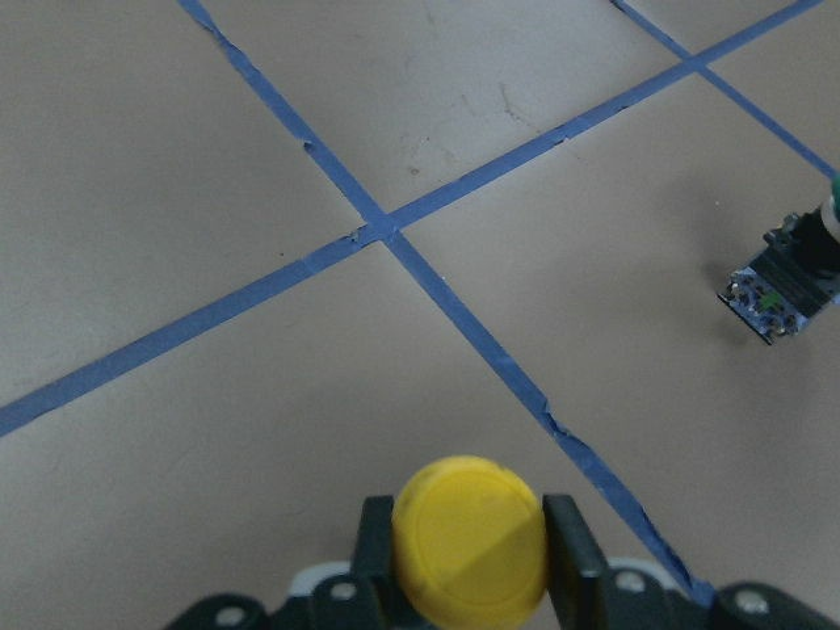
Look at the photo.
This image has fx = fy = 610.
Find the depth of the yellow cap. Answer in millimetres. No need to be exact. ~129 mm
